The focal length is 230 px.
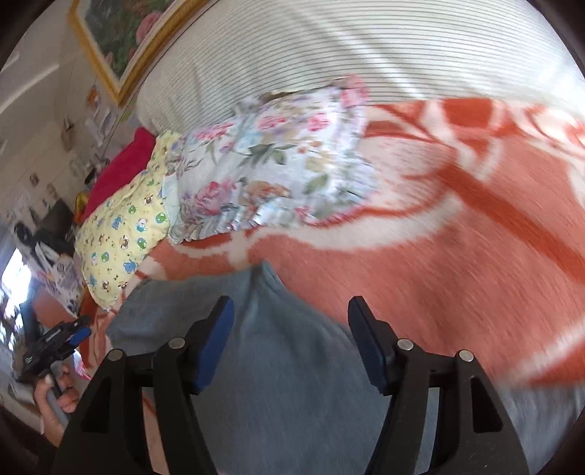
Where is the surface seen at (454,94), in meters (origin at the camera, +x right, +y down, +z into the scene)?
(0.320, -0.287, 0.279)

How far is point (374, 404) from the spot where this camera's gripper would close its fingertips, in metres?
0.113

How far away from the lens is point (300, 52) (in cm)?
33.5

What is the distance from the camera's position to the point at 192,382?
2.26 inches

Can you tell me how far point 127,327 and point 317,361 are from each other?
0.379m

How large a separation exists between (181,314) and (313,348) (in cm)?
20.6

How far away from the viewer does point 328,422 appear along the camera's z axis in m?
0.136

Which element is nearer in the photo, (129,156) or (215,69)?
(215,69)

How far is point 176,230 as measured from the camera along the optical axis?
51.2 centimetres

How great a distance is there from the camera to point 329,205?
340 mm

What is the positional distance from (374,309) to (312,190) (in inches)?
8.40

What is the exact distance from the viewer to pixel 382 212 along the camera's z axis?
295mm

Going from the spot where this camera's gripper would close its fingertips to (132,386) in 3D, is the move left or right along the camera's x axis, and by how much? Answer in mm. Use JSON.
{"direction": "left", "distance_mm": 57}

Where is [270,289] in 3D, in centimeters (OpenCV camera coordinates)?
(-2.4, 5.8, 26.0)

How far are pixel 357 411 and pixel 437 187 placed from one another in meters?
0.298

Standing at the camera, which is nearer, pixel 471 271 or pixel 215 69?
pixel 471 271

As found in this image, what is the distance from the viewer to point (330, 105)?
0.369 m

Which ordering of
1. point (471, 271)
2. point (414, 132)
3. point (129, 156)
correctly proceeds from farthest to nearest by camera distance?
point (129, 156)
point (414, 132)
point (471, 271)

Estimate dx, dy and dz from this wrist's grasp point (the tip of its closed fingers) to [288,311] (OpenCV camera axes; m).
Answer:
(-0.004, 0.040, 0.104)

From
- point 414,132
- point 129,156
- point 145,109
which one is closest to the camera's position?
point 414,132

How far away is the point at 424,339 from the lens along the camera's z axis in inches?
6.73

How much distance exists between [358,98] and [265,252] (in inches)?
14.01

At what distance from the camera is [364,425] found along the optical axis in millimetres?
124

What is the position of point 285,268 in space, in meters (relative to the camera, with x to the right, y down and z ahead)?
(-0.007, 0.038, 0.304)

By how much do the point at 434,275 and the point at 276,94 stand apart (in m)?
0.448

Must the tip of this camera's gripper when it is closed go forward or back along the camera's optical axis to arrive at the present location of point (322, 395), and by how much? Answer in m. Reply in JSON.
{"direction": "forward", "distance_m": 0.028}

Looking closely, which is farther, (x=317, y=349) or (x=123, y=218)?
(x=123, y=218)
